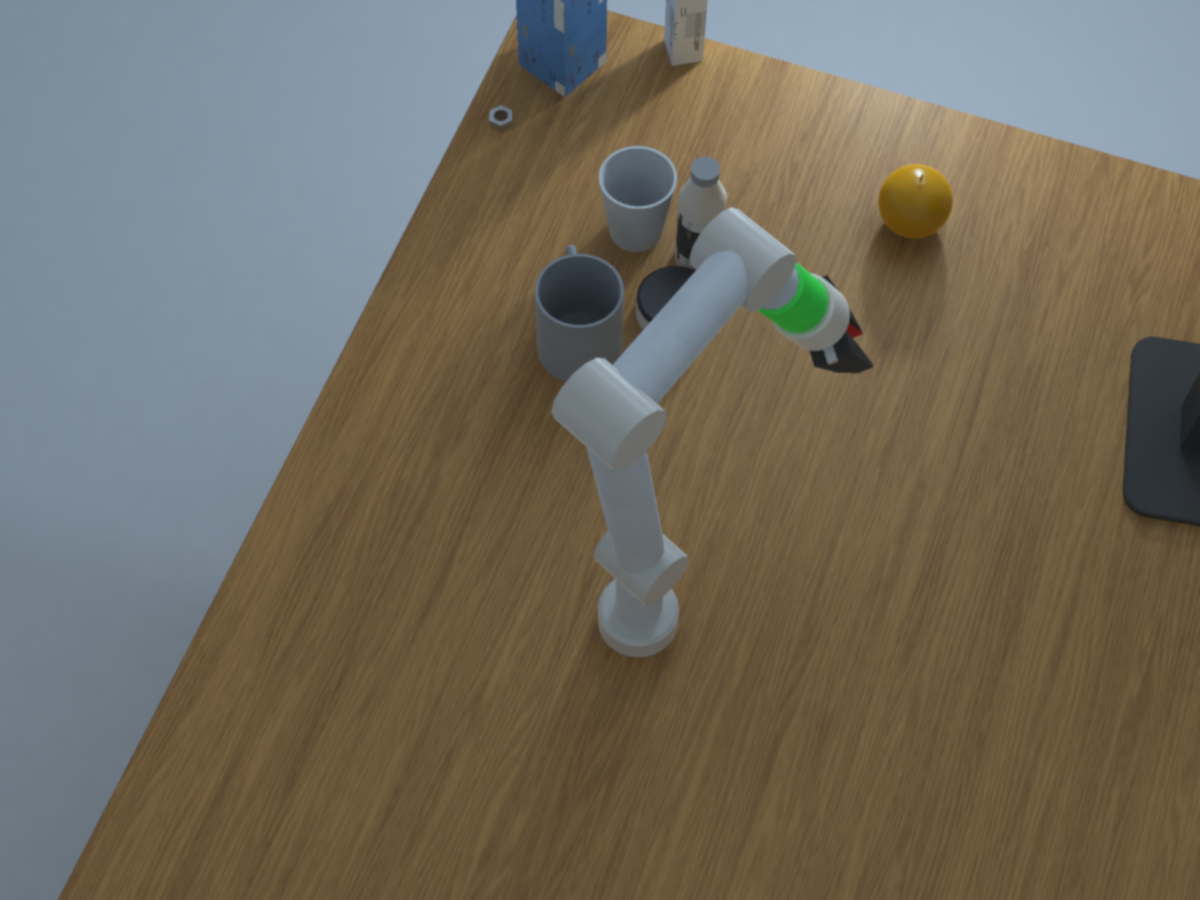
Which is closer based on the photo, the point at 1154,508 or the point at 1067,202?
the point at 1154,508

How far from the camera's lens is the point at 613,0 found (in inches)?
122.43

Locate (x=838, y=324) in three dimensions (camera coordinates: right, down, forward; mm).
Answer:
(215, -113, 1699)

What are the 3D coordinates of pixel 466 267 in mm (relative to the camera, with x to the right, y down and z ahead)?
(-148, -202, 2085)

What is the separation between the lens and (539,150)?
216.5 centimetres

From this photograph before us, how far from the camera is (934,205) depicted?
80.72 inches

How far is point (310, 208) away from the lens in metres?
2.899

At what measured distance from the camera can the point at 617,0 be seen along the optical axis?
10.203 feet

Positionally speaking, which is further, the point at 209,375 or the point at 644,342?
the point at 209,375

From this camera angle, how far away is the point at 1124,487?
1.946 m

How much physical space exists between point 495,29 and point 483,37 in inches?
1.01

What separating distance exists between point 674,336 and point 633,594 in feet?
1.131

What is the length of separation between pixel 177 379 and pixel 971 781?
4.660 ft

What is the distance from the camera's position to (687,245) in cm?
203.6

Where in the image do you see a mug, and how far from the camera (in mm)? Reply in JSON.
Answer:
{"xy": [578, 302], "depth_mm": 2036}

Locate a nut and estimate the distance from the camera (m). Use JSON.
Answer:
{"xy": [501, 124], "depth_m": 2.166}

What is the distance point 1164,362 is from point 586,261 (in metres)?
0.629

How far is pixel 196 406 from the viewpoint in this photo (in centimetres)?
272.6

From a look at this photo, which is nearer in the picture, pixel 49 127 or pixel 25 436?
pixel 25 436
